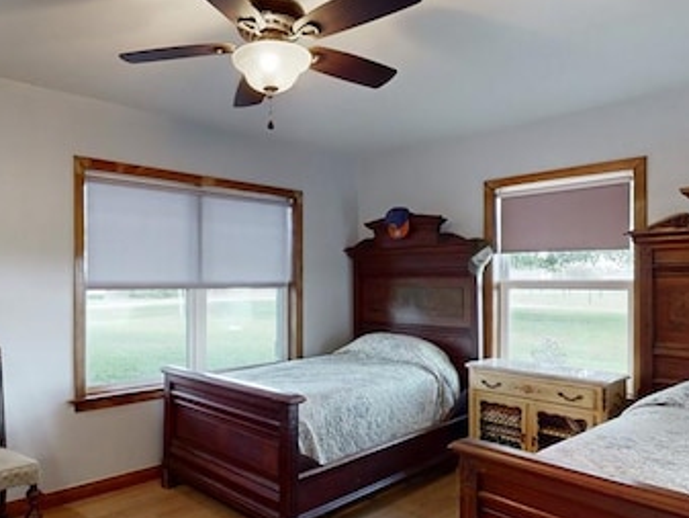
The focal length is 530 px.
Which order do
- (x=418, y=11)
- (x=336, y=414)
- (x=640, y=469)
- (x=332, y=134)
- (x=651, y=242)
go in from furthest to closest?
(x=332, y=134) → (x=651, y=242) → (x=336, y=414) → (x=418, y=11) → (x=640, y=469)

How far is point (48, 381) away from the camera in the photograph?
2.92m

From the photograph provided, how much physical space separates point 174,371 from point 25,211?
1293 mm

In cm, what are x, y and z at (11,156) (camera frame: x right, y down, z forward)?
(-192, -58, 287)

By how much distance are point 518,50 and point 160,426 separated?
10.0 feet

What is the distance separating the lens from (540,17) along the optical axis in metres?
2.51

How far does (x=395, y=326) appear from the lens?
456 centimetres

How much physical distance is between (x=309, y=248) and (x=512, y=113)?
182 cm

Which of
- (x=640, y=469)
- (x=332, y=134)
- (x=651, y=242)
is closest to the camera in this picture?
(x=640, y=469)

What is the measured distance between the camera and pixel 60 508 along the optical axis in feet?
9.34

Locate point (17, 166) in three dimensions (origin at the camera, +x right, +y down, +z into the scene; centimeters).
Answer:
(-190, -53, 289)

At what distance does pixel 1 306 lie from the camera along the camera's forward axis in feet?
9.10

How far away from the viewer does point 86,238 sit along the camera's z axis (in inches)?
125

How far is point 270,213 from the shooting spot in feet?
14.2

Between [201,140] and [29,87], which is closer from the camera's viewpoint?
[29,87]

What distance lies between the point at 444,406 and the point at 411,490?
627 millimetres

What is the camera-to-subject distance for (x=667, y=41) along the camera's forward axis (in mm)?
2830

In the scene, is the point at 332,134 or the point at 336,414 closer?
the point at 336,414

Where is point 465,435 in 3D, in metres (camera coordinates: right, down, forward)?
(0.85, 1.31, 3.96)

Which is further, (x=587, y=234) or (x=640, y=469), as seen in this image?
(x=587, y=234)

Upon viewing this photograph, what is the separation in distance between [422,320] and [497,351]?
62 cm

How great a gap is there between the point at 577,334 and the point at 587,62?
1.76 meters

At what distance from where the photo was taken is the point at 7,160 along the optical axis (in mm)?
2851
